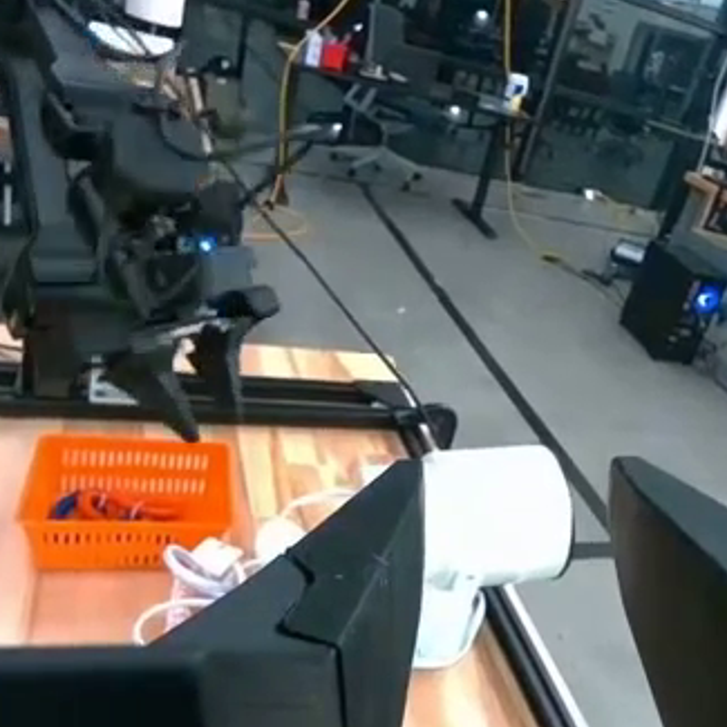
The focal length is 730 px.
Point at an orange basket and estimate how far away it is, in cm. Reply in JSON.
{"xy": [166, 473], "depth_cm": 64.4}
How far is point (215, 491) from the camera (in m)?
0.652
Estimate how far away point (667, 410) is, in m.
3.065
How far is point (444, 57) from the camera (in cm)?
392.2
